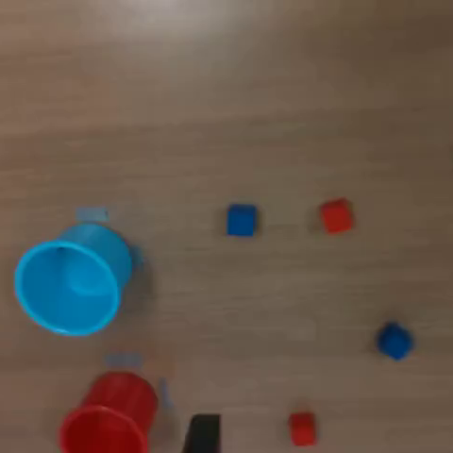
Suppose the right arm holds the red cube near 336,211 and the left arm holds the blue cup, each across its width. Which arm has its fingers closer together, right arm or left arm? right arm
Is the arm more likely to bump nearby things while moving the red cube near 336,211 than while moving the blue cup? no
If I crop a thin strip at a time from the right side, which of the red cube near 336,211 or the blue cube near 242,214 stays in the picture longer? the blue cube
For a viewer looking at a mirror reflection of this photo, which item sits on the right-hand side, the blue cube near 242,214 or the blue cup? the blue cup
